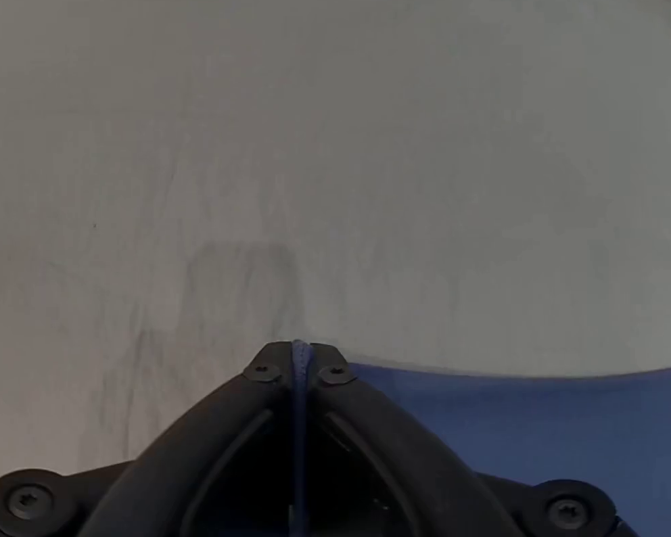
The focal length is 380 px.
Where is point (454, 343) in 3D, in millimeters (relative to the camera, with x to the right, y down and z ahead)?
(50, 33, 159)

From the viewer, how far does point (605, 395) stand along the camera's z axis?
0.155m

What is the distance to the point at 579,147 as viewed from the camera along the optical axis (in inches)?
8.35

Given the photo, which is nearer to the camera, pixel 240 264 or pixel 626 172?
pixel 240 264

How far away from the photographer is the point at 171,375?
0.141 m

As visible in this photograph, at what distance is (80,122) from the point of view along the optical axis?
181 mm

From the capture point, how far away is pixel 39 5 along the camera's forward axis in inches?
9.06

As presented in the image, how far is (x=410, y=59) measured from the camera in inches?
8.98

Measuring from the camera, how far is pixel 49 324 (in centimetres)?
13.9

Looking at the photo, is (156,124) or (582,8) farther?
(582,8)

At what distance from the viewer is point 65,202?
16.2cm

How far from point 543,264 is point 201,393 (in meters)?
0.165

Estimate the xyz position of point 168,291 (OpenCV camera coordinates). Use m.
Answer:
(-0.070, 0.012, 0.154)

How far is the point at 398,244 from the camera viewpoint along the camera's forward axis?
174 mm

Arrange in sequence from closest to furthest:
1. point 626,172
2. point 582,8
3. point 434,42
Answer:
point 626,172, point 434,42, point 582,8

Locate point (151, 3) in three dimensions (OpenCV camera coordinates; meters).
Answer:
(-0.150, -0.208, 0.234)

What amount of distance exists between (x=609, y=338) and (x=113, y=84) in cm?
31.8

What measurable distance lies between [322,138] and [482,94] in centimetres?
11.5

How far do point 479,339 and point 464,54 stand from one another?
0.199 m

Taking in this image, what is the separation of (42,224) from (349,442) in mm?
176

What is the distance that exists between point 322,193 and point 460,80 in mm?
132

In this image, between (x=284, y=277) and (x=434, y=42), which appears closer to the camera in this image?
(x=284, y=277)

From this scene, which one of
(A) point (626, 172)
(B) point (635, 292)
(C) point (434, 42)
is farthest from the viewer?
(C) point (434, 42)
